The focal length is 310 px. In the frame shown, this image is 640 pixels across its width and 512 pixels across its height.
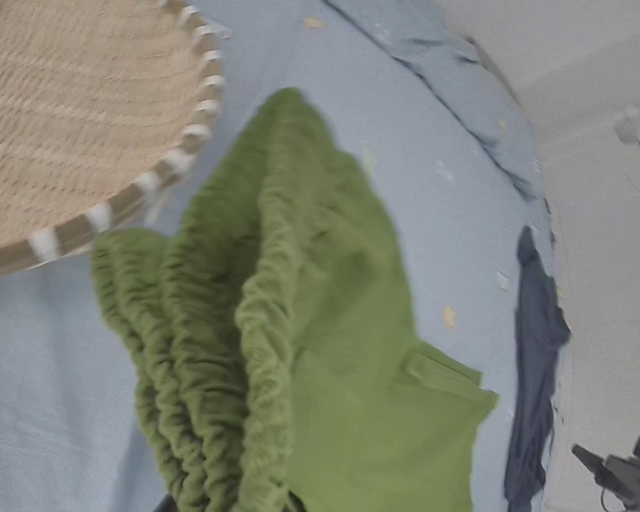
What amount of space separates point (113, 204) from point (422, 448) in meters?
0.367

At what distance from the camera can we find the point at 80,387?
5.25 inches

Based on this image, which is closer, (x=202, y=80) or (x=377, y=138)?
(x=202, y=80)

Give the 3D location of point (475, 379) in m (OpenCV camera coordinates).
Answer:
(0.234, 0.163, 0.422)

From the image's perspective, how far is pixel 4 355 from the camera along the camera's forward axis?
0.109m

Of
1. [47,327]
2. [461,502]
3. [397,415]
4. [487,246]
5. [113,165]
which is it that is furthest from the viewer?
[487,246]

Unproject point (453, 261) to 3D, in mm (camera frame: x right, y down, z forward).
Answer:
(197, 2, 463)

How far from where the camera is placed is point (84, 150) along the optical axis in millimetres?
173

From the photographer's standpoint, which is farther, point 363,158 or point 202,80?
point 363,158

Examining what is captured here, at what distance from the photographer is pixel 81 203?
160 mm

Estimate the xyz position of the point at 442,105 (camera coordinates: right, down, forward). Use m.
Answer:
(0.264, -0.313, 0.643)

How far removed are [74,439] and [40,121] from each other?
0.739 ft

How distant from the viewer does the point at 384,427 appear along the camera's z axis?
0.269 m

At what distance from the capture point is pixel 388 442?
10.62 inches

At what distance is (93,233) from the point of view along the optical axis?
0.107 metres

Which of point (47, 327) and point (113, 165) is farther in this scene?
point (113, 165)

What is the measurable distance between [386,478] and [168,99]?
38.3 cm

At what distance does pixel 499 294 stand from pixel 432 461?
0.355 m

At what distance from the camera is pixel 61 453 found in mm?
112

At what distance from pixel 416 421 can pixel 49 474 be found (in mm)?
336

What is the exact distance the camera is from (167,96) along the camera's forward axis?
20.6 cm

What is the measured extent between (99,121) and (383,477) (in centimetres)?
39.3

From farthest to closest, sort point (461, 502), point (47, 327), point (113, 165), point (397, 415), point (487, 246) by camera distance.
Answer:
point (487, 246)
point (461, 502)
point (397, 415)
point (113, 165)
point (47, 327)
